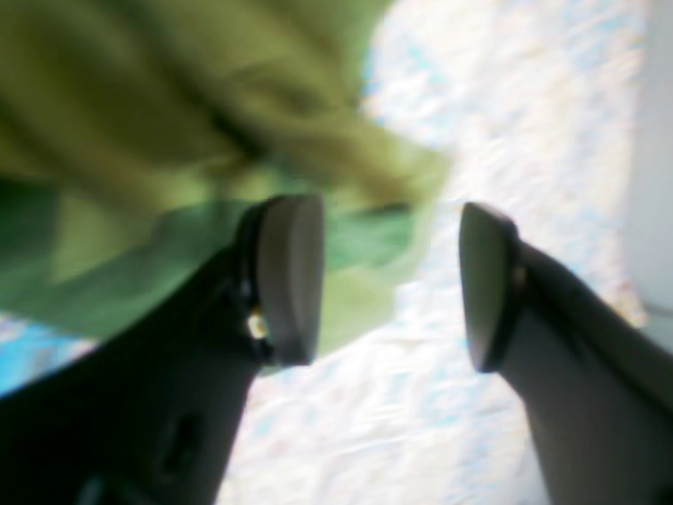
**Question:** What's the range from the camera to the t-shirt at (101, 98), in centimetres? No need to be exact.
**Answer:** 15

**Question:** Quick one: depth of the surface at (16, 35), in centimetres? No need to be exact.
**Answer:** 13

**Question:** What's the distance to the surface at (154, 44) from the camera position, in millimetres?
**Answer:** 148

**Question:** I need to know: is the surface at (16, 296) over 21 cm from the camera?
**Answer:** No.

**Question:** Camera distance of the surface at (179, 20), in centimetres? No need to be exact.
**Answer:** 15

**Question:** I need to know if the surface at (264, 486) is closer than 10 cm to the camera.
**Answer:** No.

